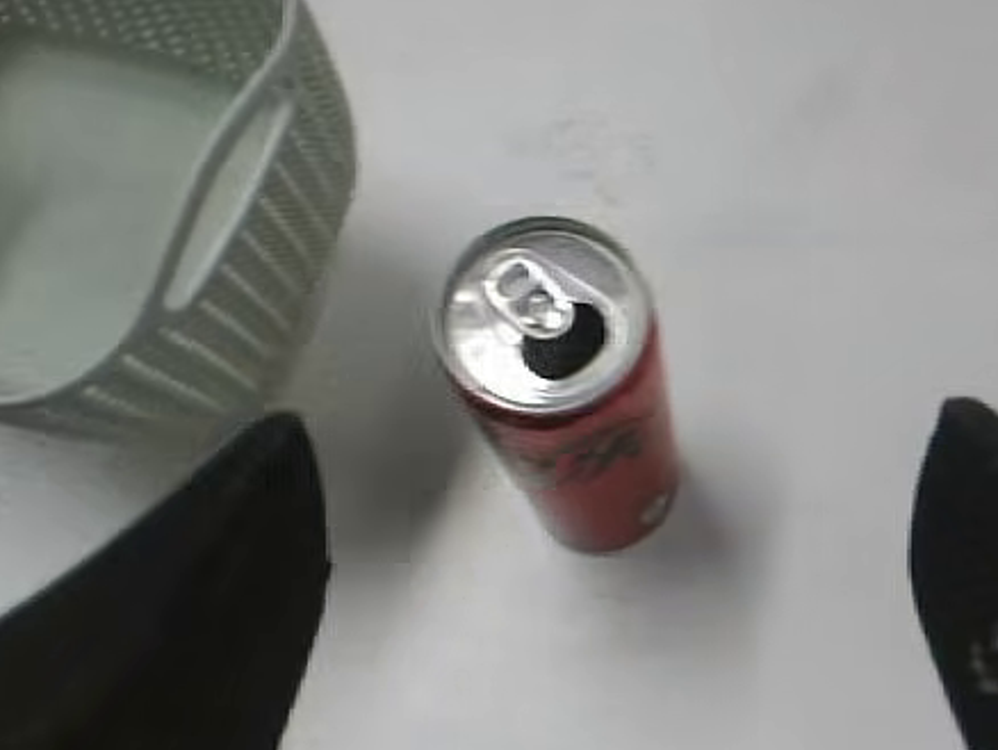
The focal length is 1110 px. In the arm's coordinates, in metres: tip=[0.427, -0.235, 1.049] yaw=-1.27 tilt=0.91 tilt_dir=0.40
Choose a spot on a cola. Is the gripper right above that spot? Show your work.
Cola: at (566, 381)
Spot straight below the gripper: (715, 730)
Offset right in the picture ≈ -0.027 m
Offset up in the picture ≈ 0.065 m
Picture right, in the arm's axes = (cos(yaw), sin(yaw)) = (cos(-1.27), sin(-1.27)) = (0.296, -0.955)
Picture up, in the arm's axes = (-sin(yaw), cos(yaw)) = (0.955, 0.296)
Move = offset right × picture right + offset up × picture up = -0.027 × (0.296, -0.955) + 0.065 × (0.955, 0.296) = (0.054, 0.045) m
Target = tip + move = (0.427, -0.235) + (0.054, 0.045) = (0.481, -0.190) m
Distance to move = √(0.054² + 0.045²) = 0.070 m
Lined up (within 0.02 m)? 0.070 ≥ 0.02, so no
